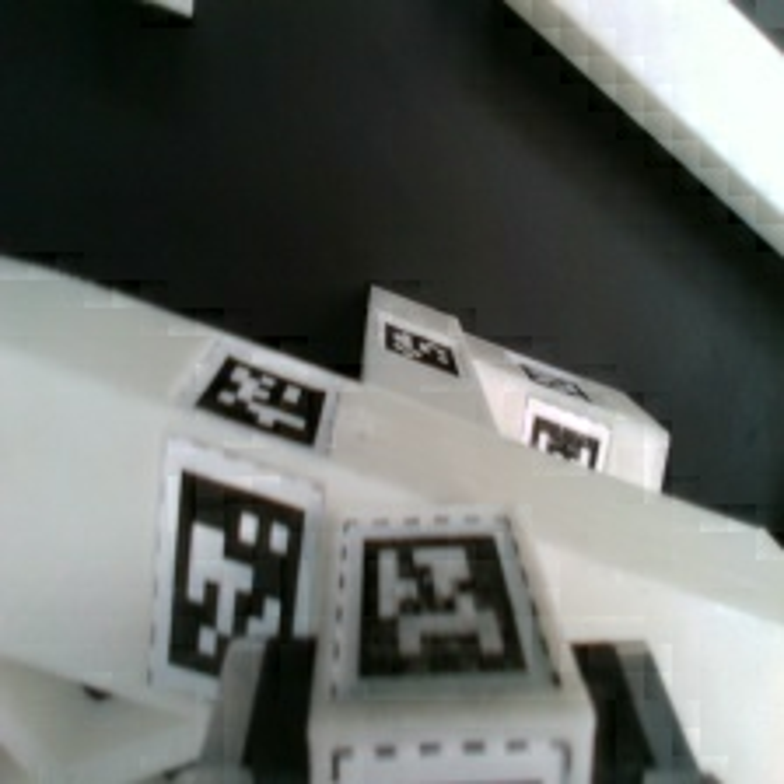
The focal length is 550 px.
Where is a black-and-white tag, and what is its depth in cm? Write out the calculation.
Location: (236, 540)
Edges: (159, 565), (309, 579)
Size in the image = √((309 - 159)² + (579 - 565)²) = 151 px
Actual size ≈ 2.6 cm
Depth = focal length · actual size / size in the image = 550 · 2.6 / 151 = 9.5 cm
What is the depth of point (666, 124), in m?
0.16
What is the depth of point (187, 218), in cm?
18.1
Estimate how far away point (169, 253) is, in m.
0.18
